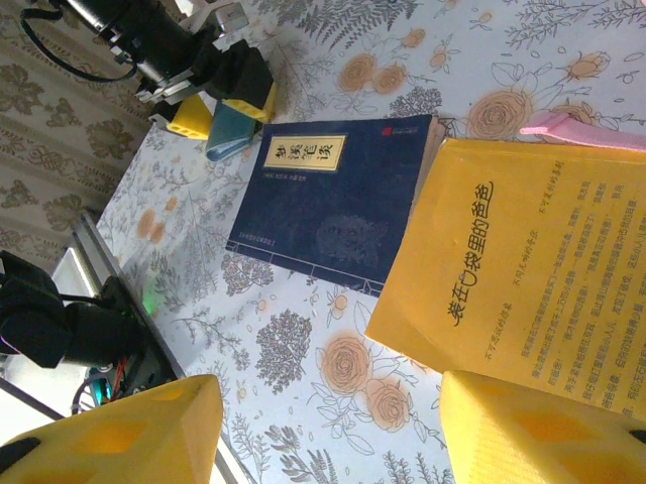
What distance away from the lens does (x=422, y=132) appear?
0.269 m

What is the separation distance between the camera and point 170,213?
47.9 centimetres

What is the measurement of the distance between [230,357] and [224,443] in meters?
0.067

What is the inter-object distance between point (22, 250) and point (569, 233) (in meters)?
0.745

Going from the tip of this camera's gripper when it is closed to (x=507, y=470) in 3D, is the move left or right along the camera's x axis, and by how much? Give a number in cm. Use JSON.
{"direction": "right", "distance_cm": 2.8}

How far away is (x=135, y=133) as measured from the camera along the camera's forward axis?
0.660 m

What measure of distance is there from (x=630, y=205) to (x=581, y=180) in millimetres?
25

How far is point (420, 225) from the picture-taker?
250 mm

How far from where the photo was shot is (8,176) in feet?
1.886

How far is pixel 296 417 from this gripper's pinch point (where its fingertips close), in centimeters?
20.7

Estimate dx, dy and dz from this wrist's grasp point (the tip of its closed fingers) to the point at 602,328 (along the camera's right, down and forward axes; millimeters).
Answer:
(123, 4, 83)

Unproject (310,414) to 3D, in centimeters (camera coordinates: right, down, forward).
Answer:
(-1.1, 12.1, 27.3)

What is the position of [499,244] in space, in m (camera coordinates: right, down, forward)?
(0.095, 0.002, 0.216)

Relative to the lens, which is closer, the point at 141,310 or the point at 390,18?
the point at 390,18

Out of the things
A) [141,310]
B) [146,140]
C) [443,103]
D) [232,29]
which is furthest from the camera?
[146,140]

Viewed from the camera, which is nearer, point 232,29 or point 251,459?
point 251,459

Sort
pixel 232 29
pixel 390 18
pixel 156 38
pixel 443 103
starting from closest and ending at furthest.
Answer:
pixel 443 103, pixel 156 38, pixel 390 18, pixel 232 29

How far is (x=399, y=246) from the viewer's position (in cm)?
25.9

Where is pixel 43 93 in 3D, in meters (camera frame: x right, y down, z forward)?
(-0.407, -0.214, 0.562)

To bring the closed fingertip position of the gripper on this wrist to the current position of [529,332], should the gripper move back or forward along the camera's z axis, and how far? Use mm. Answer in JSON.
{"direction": "forward", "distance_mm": 99}

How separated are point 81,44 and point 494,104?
0.590 metres

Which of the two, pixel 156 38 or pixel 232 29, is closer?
pixel 156 38

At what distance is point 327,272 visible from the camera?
0.952 ft

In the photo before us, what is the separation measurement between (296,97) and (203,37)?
101 mm

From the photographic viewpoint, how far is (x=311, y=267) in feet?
0.988

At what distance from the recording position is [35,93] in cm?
55.6

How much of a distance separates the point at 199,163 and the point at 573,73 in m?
0.385
